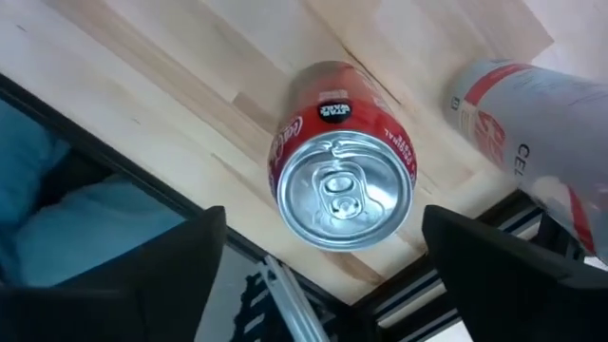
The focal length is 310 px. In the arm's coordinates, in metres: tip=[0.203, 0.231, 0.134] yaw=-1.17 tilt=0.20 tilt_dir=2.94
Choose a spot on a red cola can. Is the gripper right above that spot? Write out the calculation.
Red cola can: at (343, 157)
Going straight down, the gripper lands at: (333, 199)
Offset right in the picture ~ 0.003 m
Offset up in the picture ~ 0.017 m
Picture right, in the arm's axes = (cos(yaw), sin(yaw)) = (cos(-1.17), sin(-1.17)) = (0.390, -0.921)
Picture up, in the arm's axes = (-sin(yaw), cos(yaw)) = (0.921, 0.390)
Move = offset right * picture right + offset up * picture up = 0.003 * (0.390, -0.921) + 0.017 * (0.921, 0.390) = (0.017, 0.004) m
New position = tip + move = (0.203, 0.231) + (0.017, 0.004) = (0.220, 0.235) m
Length of the move = sqrt(0.017**2 + 0.004**2) = 0.017 m
Lined up (within 0.02 m)? 0.017 < 0.02, so yes
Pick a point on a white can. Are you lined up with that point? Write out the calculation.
White can: at (526, 110)
Going straight down, the gripper lands at: (333, 199)
Offset right in the picture ~ 0.084 m
Offset up in the picture ~ 0.025 m
Picture right, in the arm's axes = (cos(yaw), sin(yaw)) = (cos(-1.17), sin(-1.17)) = (0.390, -0.921)
Picture up, in the arm's axes = (-sin(yaw), cos(yaw)) = (0.921, 0.390)
Move = offset right * picture right + offset up * picture up = 0.084 * (0.390, -0.921) + 0.025 * (0.921, 0.390) = (0.056, -0.068) m
New position = tip + move = (0.203, 0.231) + (0.056, -0.068) = (0.259, 0.163) m
Length of the move = sqrt(0.056**2 + (-0.068)**2) = 0.088 m
Lined up (within 0.02 m)? 0.088 >= 0.02, so no
